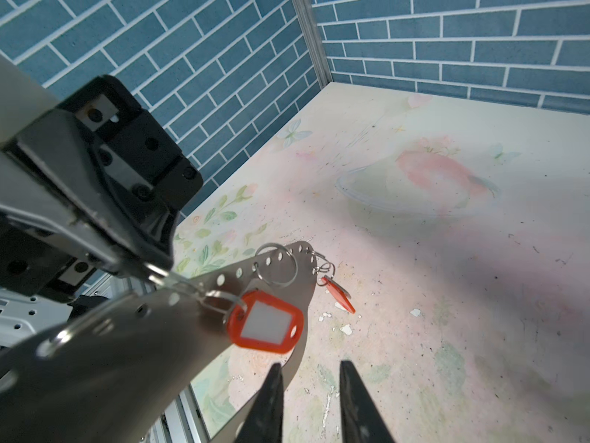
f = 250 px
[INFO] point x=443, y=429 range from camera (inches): 9.5
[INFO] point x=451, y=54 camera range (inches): 19.4
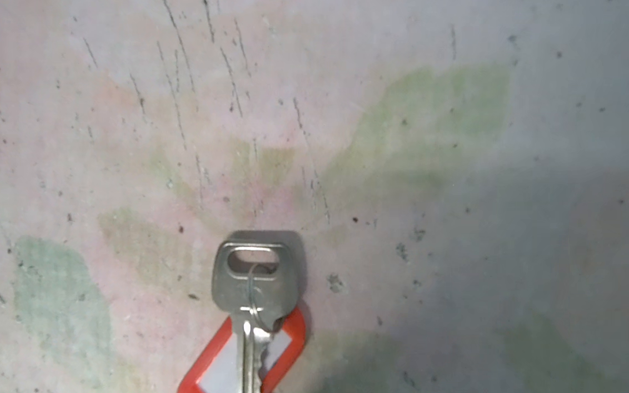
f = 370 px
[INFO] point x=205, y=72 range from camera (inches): 4.4
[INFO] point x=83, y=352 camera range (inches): 4.3
